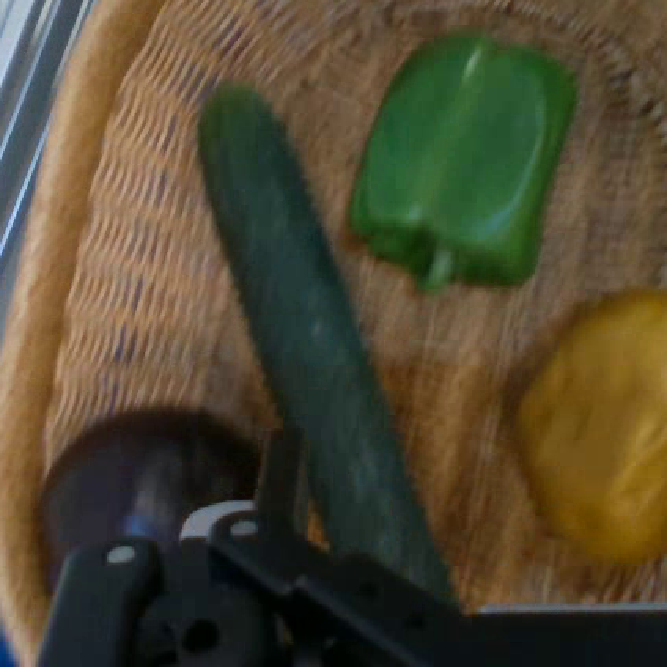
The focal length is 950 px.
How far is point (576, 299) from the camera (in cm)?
34.5
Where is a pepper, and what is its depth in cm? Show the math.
Position in the image: (463, 159)
Edges: (430, 290), (490, 39)
Span in the image = √((490 - 430)² + (290 - 39)²) = 258 px
Real span ≈ 8.5 cm
Depth = focal length · real span / span in the image = 950 · 8.5 / 258 = 31.3 cm
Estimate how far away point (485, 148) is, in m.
0.299
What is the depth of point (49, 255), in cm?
33.4
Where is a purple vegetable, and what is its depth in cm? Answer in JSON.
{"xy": [145, 480], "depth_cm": 30.8}
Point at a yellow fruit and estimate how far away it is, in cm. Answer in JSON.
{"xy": [637, 419], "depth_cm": 28.6}
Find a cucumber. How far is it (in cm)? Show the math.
Position in the image: (310, 337)
Edges: (263, 371), (360, 336)
Span in the image = √((360 - 263)² + (371 - 336)²) = 103 px
Real span ≈ 3.6 cm
Depth = focal length · real span / span in the image = 950 · 3.6 / 103 = 33.2 cm
